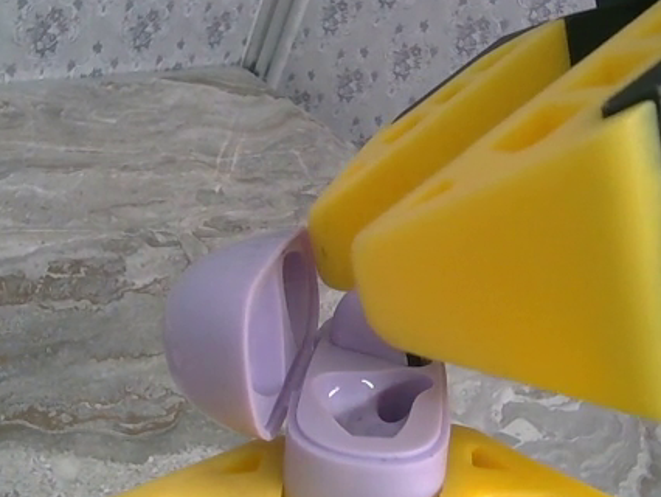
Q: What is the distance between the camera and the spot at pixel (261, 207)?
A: 54.1 cm
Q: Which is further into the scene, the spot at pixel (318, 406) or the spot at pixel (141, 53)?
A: the spot at pixel (141, 53)
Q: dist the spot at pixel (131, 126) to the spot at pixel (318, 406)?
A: 53.6 cm
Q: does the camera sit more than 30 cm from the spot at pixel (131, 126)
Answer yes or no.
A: yes
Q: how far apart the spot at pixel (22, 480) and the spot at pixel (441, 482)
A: 27.7 cm
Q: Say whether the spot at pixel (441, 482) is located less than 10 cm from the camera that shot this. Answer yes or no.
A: yes
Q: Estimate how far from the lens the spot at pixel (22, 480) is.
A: 28.5 cm
